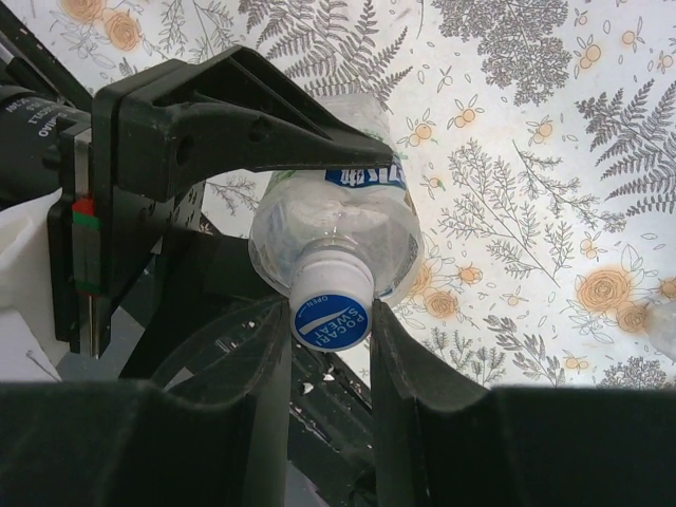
100 mm wide hole, the Pocari Sweat bottle pass or not yes
For my lab report, what is the width of the cap in mm? Roughly is fine. 27 mm
From this vantage point, how far off is the cap in mm? Roughly is fine. 133 mm
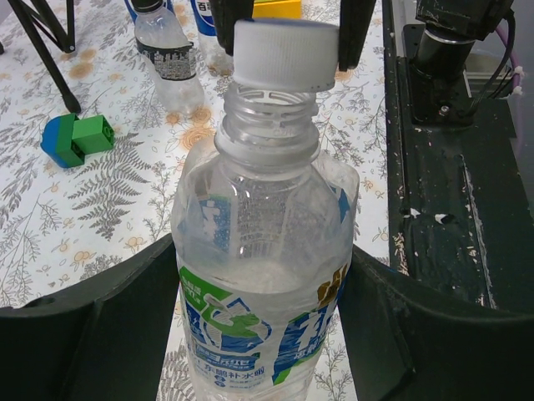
34 mm wide hole, the green block located at [93, 135] pass or not no
From this vantage point, how far off is the bottle located at [262, 219] in mm? Roughly is fine. 98 mm
